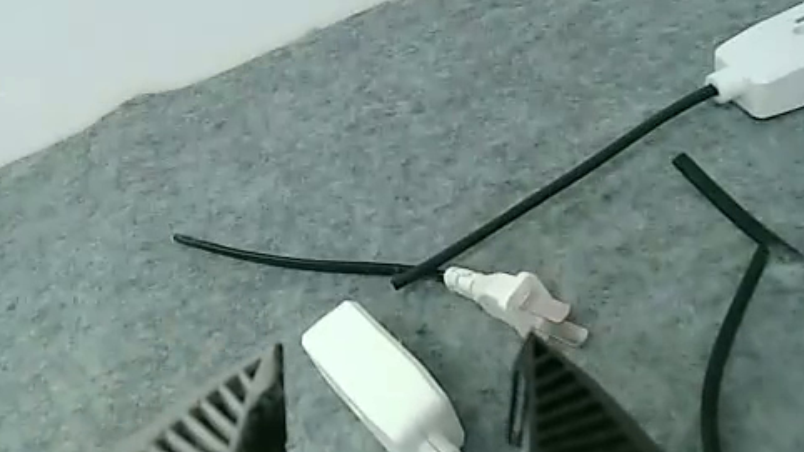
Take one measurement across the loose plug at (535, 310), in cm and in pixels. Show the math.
Real span ≈ 4.1 cm
Edge pixels: (474, 271), (584, 341)
Apparent span = √((584 − 474)² + (341 − 271)²) = 130 px
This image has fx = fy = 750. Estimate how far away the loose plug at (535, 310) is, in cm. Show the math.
Depth = focal length × real span / apparent span = 750 × 4.1 / 130 = 23.7 cm
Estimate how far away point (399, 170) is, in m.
0.308
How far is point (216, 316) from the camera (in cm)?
28.7
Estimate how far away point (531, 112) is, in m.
0.304
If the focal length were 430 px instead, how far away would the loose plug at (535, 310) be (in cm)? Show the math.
Depth = focal length × real span / apparent span = 430 × 4.1 / 130 = 13.6 cm
